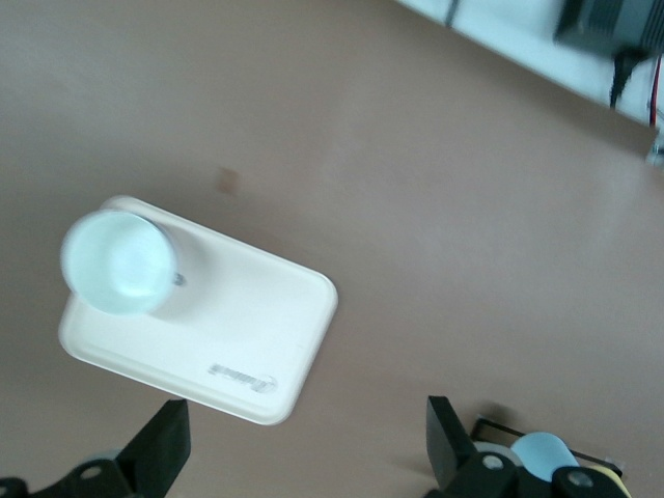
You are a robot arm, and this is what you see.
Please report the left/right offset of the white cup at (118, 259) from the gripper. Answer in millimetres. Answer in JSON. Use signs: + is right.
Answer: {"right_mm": -256}
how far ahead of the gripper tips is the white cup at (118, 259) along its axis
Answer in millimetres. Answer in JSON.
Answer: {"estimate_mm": 329}
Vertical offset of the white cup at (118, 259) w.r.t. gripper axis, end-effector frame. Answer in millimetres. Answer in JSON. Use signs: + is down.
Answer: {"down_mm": -26}
